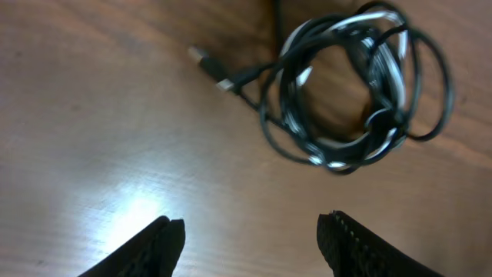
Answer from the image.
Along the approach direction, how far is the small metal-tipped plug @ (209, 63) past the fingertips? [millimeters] approximately 105 millimeters
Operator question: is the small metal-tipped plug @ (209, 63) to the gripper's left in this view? yes
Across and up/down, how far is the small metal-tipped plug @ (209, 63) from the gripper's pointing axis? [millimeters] left: 26 millimeters and up: 43 millimeters
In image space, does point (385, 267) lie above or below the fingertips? below
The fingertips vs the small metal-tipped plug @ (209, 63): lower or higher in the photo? lower
